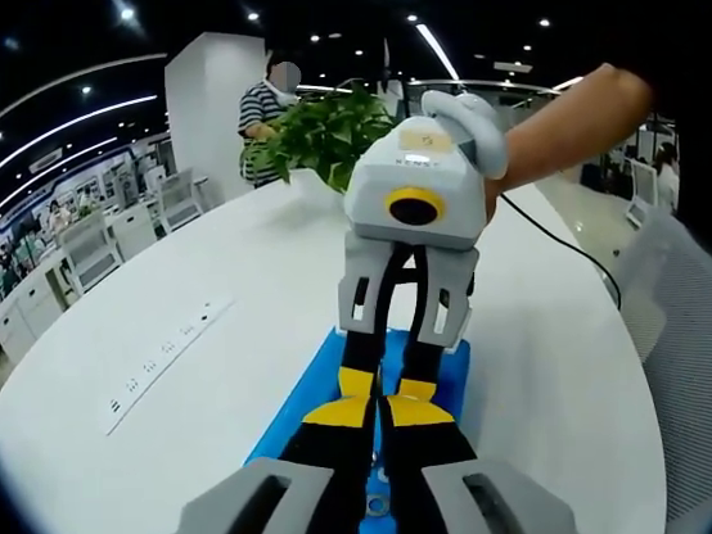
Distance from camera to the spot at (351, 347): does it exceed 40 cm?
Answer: No.
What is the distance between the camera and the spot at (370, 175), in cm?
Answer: That's 11.5 cm.
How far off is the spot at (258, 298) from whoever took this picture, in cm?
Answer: Roughly 39.5 cm from the viewpoint.
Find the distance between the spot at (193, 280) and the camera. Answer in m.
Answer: It's about 0.476 m away.
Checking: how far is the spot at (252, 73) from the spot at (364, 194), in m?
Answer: 3.728 m or so.
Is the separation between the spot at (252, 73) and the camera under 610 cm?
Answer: Yes.
